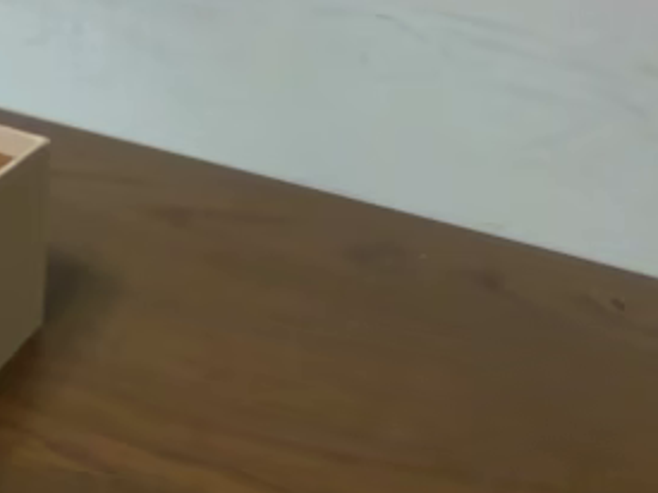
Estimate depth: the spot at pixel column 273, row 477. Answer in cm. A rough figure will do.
Depth: 34 centimeters.
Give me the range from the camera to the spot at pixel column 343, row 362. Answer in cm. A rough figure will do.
43 centimeters from the camera.
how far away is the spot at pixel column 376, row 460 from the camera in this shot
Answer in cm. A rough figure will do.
Approximately 37 centimeters.
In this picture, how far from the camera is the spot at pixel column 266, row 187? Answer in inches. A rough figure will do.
24 inches or so.
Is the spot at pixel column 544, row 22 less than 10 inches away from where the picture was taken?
No.
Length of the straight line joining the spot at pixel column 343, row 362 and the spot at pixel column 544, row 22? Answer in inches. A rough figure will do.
approx 12 inches
